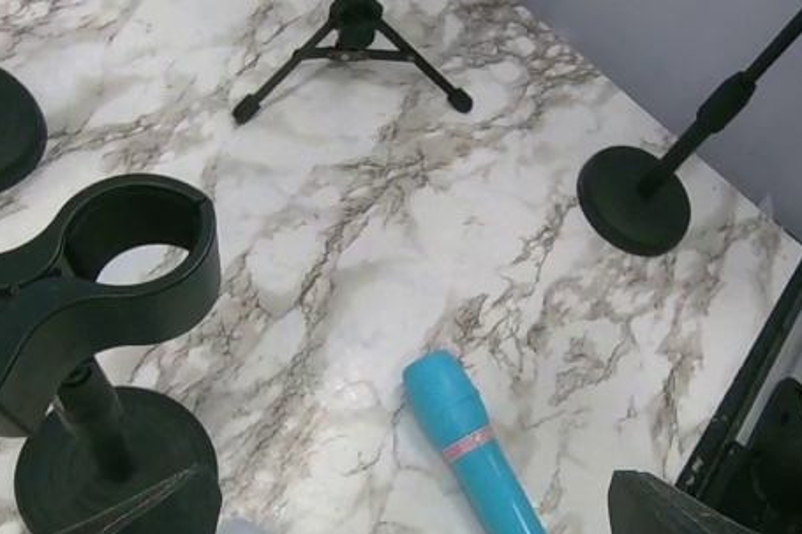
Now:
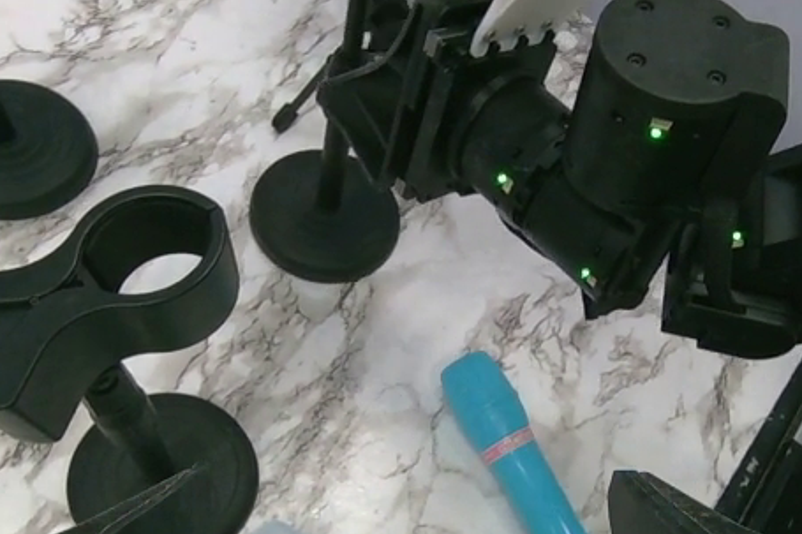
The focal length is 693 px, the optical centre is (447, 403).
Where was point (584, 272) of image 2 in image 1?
moved
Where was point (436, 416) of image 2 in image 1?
[396, 414]
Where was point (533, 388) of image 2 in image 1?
[492, 387]
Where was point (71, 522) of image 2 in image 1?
[19, 520]
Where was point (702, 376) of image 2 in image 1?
[652, 378]
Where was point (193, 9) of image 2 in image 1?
out of view
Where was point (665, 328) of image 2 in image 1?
moved
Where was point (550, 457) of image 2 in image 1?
[509, 455]
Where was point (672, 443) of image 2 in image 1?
[624, 442]
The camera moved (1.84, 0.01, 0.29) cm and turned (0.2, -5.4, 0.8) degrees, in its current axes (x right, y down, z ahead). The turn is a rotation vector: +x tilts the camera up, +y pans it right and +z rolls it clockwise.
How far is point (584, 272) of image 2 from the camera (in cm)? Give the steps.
Same point in image 1: it moved, so can't triangulate
Depth: about 30.6 cm
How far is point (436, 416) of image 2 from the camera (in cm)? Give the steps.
Same point in image 1: (396, 414)
Lens distortion: small
Without the rotation = (396, 414) rotated by (-0.2, 5.4, -0.8) degrees = (462, 417)
Shift in x = 462 - 436 = 26 px
Pixels from centre = 462 - 447 = 15 px
Depth = (focal length * move right - pixels from centre * move ahead) / shift = (693 * 1.84 - 15 * 0.29) / 26 = (1275.12 - 4.35) / 26 = 1270.77 / 26 = 48.9 cm
